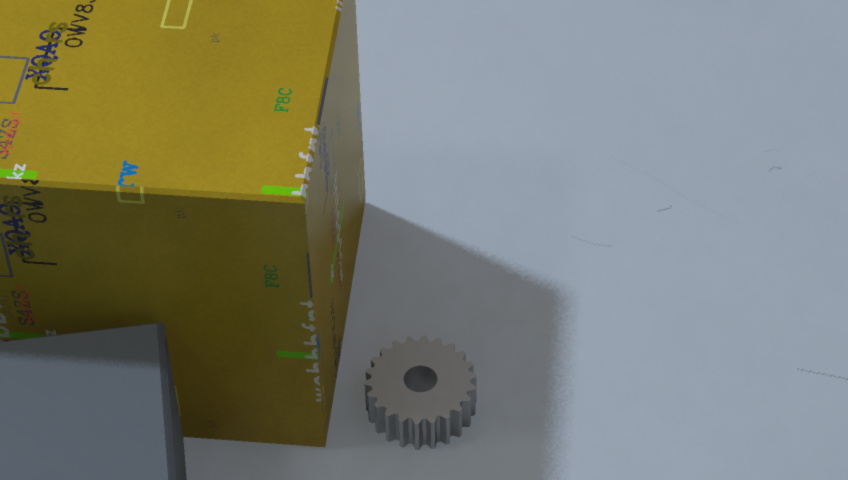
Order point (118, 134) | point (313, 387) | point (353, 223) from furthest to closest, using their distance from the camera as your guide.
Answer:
point (353, 223) > point (313, 387) > point (118, 134)

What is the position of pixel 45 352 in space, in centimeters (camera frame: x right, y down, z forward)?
(-7.1, 2.1, 38.1)

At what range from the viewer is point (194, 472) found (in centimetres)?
41.0

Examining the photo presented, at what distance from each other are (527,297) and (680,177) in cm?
5.0

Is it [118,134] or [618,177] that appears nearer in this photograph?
[118,134]

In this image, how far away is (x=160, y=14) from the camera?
1.284 ft

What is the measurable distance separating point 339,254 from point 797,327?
100 millimetres

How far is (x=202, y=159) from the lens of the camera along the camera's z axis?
1.198 feet

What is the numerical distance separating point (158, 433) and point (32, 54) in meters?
0.076

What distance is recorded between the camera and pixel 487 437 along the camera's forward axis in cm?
41.5

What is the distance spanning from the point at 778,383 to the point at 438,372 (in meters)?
0.071

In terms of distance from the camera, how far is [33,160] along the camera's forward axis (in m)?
0.366

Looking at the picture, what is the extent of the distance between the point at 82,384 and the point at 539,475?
94 mm

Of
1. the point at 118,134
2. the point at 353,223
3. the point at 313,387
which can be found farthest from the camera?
the point at 353,223

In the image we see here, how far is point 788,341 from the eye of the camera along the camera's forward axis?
0.431 metres

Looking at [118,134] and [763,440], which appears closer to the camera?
[118,134]

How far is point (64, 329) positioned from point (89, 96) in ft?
0.155

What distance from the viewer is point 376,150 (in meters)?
0.470

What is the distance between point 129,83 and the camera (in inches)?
14.91

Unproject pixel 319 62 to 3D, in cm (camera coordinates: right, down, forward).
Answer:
(-2.0, -3.3, 38.2)

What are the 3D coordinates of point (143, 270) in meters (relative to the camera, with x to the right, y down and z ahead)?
(-0.052, 0.006, 0.377)

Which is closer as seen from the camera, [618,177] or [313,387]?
[313,387]

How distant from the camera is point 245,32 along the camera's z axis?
0.388m
